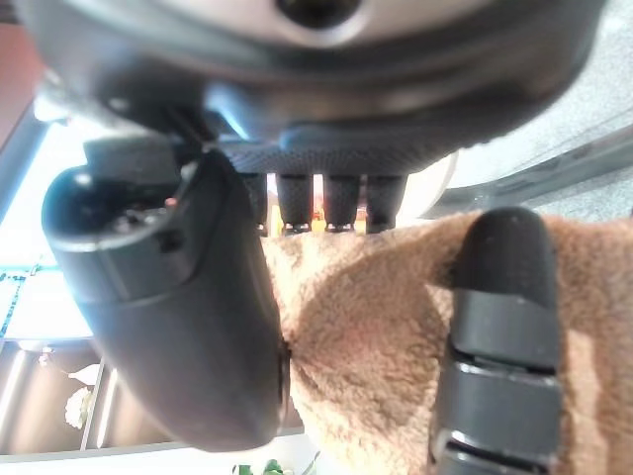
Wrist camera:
[INFO] 3D dist the point at 610,262 to the point at 227,46: 9.9 centimetres.
[INFO] depth reading for the point at 106,265: 4.9 centimetres.
[INFO] the point at 256,320 to the point at 277,251 straight line: 4.9 centimetres.
[INFO] the point at 256,320 distance from lens: 7.2 centimetres.
